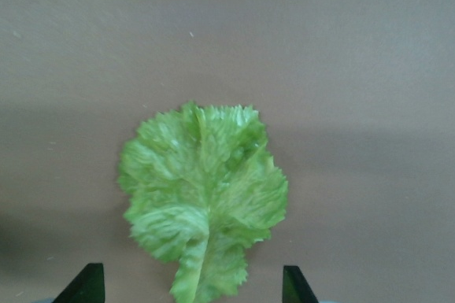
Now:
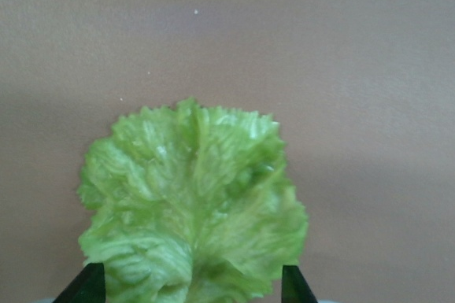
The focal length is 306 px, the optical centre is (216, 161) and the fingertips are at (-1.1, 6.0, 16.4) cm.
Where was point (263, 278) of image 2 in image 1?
[261, 226]
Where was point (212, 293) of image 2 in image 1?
[226, 242]
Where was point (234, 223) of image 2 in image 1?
[234, 188]
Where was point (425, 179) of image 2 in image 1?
[383, 138]
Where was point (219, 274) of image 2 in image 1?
[229, 228]
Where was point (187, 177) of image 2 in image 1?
[196, 159]
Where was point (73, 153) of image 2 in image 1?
[111, 152]
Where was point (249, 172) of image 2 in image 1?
[241, 150]
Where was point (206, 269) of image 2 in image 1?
[219, 225]
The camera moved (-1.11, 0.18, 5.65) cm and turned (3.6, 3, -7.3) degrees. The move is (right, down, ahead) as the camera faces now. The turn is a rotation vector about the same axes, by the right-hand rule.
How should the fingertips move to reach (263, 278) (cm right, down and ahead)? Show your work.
In image 1: (261, 226)
Lens distortion: small
Corrected for the turn = (261, 226) rotated by (-3.6, -3, 7.3) degrees = (235, 250)
Parallax in x = 235 - 263 = -28 px
Pixels from centre = 235 - 216 = 19 px
Depth = (focal length * move right - pixels from centre * move ahead) / parallax = (306 * (-1.11) - 19 * 5.65) / (-28) = (-339.66 - 107.35) / (-28) = -447.01 / (-28) = 16.0 cm
Right of the camera = (x - centre x) * depth / focal length = (263 - 216) * 16.0 / 306 = 2.5 cm
Down from the camera = (y - centre y) * depth / focal length = (278 - 161) * 16.0 / 306 = 6.1 cm
Offset = (right, down, depth) - fingertips = (2.5, 6.1, 16.0) - (-1.1, 6.0, 16.4) = (3.6, 0.1, -0.4) cm
Is that point where the fingertips would close? maybe
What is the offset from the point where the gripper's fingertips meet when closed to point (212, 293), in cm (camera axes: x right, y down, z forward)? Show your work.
In image 1: (226, 242)
Lens distortion: small
Corrected for the turn = (226, 242) rotated by (-3.6, -3, 7.3) degrees = (198, 263)
Parallax in y = 263 - 293 = -30 px
Pixels from centre = 263 - 161 = 102 px
Depth = (focal length * move down - pixels from centre * move ahead) / parallax = (306 * 0.18 - 102 * 5.65) / (-30) = (55.08 - 576.3) / (-30) = -521.22 / (-30) = 17.4 cm
Right of the camera = (x - centre x) * depth / focal length = (212 - 216) * 17.4 / 306 = -0.2 cm
Down from the camera = (y - centre y) * depth / focal length = (293 - 161) * 17.4 / 306 = 7.5 cm
Offset = (right, down, depth) - fingertips = (-0.2, 7.5, 17.4) - (-1.1, 6.0, 16.4) = (0.9, 1.5, 1.0) cm
Is that point where the fingertips would close? maybe
